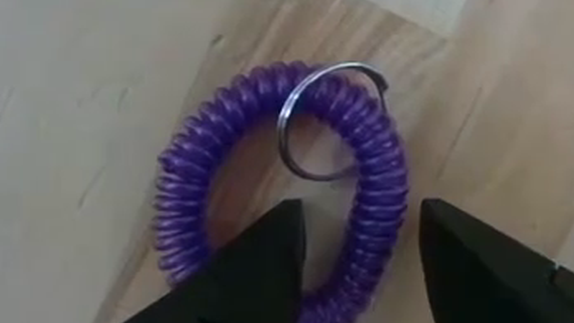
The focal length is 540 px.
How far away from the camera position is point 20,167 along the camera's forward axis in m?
0.101

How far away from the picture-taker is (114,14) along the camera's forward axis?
9.7 cm

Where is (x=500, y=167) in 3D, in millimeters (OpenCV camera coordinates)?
(45, 1, 110)

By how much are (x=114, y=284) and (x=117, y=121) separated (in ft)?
0.105

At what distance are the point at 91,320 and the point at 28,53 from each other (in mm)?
52

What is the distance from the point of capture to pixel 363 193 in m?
0.100

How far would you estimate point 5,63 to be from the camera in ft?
0.317

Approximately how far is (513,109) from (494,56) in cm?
1.2

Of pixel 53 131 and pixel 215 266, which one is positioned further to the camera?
pixel 53 131

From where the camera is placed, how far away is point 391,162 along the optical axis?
9.8cm

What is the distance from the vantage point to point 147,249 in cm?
10.6

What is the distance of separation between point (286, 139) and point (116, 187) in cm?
3.3

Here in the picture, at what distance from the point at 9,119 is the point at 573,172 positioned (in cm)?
11.3

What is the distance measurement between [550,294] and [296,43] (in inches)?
2.40

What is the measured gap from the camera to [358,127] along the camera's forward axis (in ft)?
0.318

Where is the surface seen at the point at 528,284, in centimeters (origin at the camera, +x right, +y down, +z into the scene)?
(3.2, 1.6, 6.9)

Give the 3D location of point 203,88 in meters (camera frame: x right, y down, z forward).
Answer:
(-0.016, -0.014, 0.101)

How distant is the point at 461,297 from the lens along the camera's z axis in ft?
0.277

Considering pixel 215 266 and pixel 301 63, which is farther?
pixel 301 63

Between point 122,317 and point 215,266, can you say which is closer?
point 215,266

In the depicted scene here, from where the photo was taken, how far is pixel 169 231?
0.099 meters
